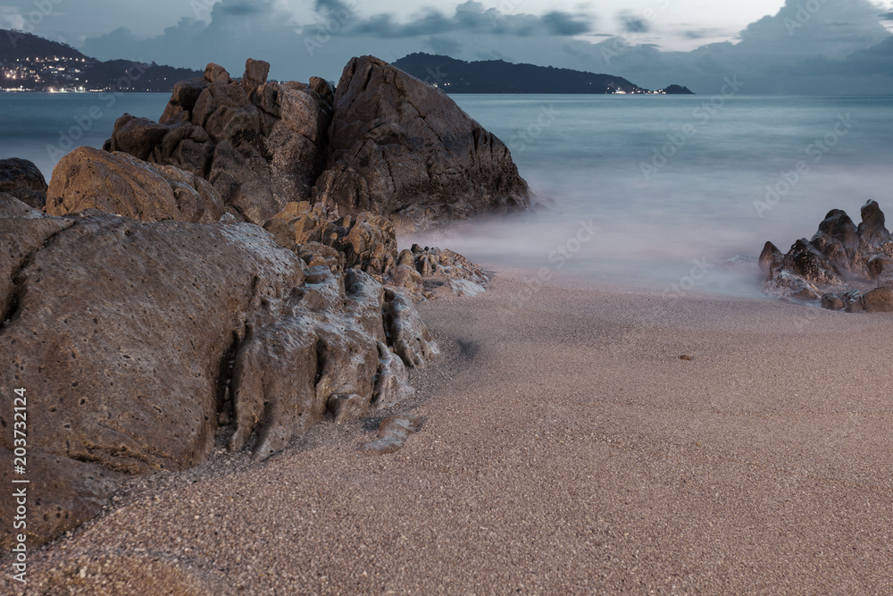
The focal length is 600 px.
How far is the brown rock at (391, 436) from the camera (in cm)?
347.9
